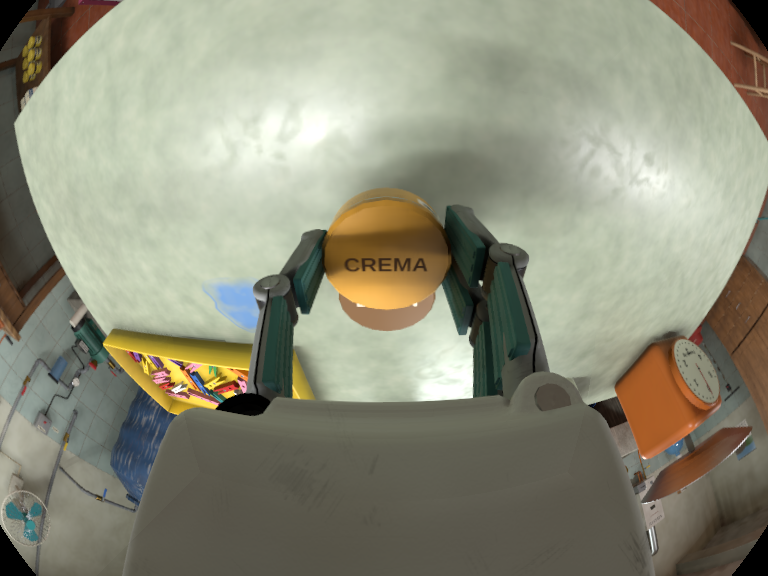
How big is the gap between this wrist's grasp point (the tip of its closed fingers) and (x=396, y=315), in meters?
0.093

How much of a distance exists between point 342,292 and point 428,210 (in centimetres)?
5.9

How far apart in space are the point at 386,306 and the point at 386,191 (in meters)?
0.059

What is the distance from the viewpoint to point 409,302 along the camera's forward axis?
14.1 cm

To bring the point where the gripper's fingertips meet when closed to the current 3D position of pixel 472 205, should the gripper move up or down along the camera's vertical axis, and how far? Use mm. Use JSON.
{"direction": "up", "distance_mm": 50}

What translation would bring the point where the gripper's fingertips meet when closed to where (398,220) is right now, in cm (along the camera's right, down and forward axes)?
(0.5, -1.4, -1.8)

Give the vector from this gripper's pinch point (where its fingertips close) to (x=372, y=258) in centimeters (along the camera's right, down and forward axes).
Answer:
(-0.6, 0.1, -0.6)

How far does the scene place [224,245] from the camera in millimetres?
219

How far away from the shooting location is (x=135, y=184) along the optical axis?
169 millimetres

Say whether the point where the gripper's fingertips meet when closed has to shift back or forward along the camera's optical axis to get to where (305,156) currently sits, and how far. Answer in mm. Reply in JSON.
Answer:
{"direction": "forward", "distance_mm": 44}

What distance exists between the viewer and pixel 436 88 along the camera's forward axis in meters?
0.143

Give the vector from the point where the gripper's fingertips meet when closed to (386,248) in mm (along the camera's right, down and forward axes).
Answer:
(0, -4, -9)

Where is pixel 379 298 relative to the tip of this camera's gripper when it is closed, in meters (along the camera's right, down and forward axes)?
(-0.003, 0.019, 0.010)

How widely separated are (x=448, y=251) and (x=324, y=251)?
2.23 inches

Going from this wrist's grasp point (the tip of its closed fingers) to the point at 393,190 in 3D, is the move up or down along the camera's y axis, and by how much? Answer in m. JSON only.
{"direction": "up", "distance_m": 0.031}

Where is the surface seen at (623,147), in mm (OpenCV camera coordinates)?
(210, -123, 149)

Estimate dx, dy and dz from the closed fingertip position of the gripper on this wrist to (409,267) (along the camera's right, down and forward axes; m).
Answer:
(0.011, 0.005, -0.003)

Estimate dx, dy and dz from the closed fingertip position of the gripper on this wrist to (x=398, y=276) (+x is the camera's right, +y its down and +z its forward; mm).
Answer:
(6, 9, 1)

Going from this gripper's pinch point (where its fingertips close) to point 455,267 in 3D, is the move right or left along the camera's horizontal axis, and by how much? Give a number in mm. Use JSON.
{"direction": "right", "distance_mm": 34}

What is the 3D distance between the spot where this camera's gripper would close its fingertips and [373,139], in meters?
0.095
